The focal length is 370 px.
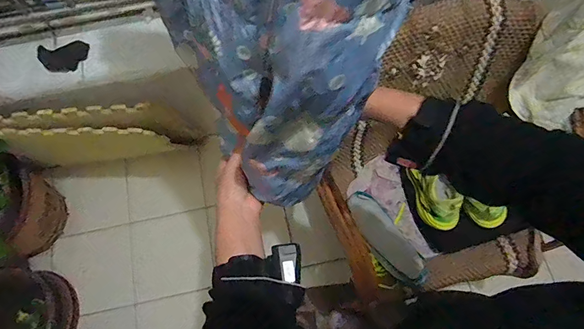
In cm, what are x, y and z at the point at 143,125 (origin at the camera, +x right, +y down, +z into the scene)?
(-39.2, -10.4, 97.0)

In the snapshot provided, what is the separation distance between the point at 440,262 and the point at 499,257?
0.142m

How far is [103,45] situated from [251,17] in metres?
1.021

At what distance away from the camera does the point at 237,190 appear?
460 mm

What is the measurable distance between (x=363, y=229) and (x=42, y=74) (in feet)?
3.358

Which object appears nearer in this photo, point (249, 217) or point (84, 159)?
point (249, 217)

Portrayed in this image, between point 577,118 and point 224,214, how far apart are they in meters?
0.793

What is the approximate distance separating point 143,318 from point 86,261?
0.290 m

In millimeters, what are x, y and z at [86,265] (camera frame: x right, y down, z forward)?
(-733, 359, 1306)

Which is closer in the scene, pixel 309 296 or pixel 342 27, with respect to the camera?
pixel 342 27

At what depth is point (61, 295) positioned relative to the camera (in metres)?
1.242

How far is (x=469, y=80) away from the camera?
89.4 cm

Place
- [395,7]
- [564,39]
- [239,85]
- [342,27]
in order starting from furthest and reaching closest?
[564,39] > [239,85] > [395,7] > [342,27]

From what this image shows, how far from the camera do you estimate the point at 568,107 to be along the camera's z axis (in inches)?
31.07

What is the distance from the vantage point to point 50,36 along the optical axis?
110.3cm

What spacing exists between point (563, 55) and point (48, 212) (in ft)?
5.160

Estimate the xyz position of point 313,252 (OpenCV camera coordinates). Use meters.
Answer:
(0.084, 0.338, 1.416)

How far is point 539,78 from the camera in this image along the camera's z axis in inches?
31.91

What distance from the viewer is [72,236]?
1319 millimetres

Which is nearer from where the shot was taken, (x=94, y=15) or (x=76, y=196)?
(x=94, y=15)

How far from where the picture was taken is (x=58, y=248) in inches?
50.89

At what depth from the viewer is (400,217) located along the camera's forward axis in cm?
99.0

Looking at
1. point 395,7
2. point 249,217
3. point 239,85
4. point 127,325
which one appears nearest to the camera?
point 395,7
